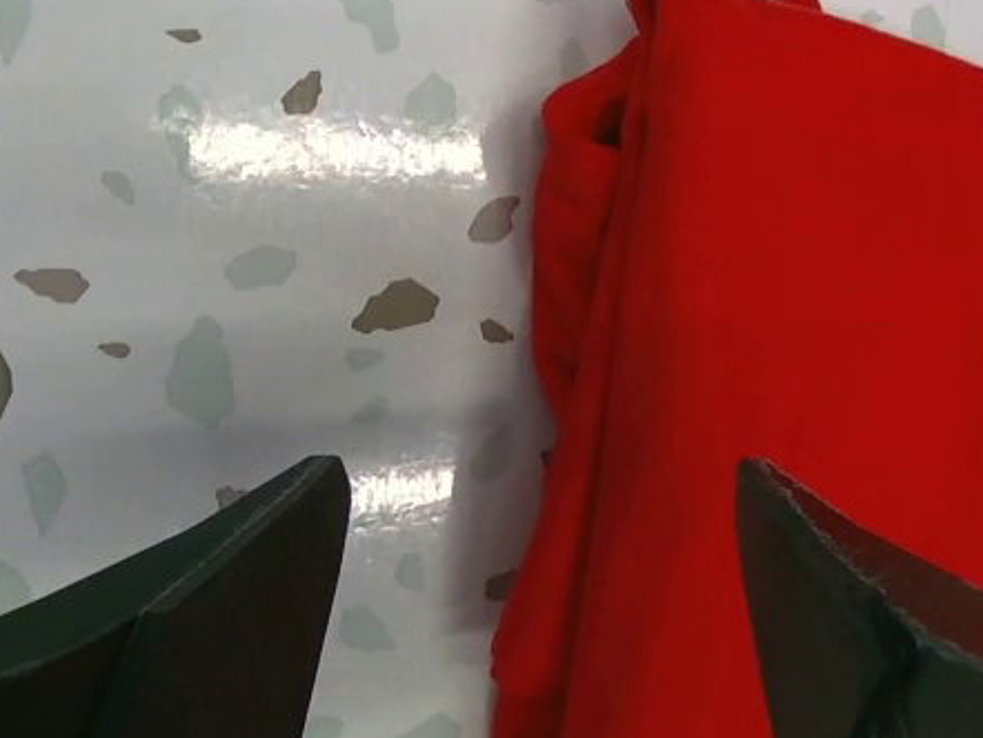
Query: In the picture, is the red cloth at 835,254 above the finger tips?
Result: Yes.
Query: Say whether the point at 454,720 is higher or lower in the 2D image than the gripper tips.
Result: Lower.
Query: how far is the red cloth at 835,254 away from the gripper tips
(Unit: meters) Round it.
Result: Approximately 0.10 meters.
